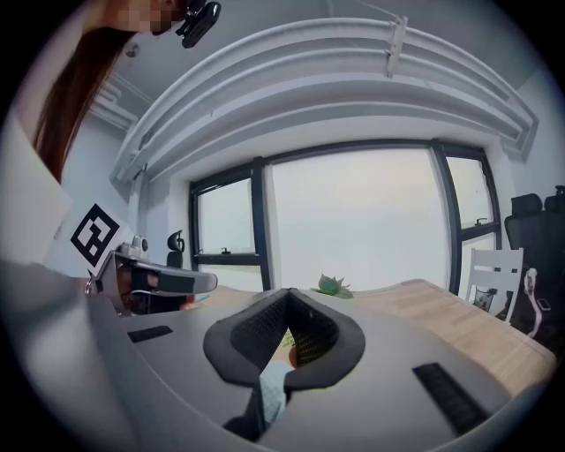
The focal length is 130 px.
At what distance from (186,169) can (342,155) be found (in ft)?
4.83

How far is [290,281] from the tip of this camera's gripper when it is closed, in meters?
1.08

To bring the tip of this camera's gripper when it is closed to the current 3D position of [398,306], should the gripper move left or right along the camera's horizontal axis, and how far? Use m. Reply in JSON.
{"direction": "right", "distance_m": 0.443}

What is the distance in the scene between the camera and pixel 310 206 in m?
1.08

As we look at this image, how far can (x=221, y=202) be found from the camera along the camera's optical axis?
4.238 feet

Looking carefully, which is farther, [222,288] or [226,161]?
[226,161]

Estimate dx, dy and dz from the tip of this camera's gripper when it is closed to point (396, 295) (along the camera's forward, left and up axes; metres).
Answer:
(0.366, -0.503, -0.269)

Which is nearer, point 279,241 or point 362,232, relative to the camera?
point 362,232

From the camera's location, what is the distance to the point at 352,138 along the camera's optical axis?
907 millimetres

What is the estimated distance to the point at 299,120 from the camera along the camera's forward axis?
0.77m

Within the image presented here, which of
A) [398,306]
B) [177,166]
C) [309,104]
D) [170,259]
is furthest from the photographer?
[177,166]

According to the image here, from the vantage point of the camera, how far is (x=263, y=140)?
0.90m

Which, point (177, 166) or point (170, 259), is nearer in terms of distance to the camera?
point (170, 259)

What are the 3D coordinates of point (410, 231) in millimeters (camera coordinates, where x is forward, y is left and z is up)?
(858, -977, -50)

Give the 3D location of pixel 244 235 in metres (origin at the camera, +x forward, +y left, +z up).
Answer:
(1.211, 0.414, -0.092)

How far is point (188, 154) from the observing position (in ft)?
3.48

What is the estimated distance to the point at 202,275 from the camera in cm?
14.5

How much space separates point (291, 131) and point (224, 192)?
876 mm

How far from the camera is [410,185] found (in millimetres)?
861

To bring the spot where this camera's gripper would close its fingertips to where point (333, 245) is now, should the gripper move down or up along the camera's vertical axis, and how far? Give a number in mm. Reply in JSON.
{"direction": "down", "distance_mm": 108}

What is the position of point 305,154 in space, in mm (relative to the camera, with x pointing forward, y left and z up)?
(1048, -142, 608)

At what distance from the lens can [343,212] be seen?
3.313 ft

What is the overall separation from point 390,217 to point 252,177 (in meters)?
1.21

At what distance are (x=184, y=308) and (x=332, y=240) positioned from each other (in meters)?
1.01

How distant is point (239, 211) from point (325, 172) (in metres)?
0.85

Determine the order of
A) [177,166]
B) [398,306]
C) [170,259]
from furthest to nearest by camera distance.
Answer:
[177,166]
[170,259]
[398,306]

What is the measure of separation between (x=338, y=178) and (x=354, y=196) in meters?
0.19
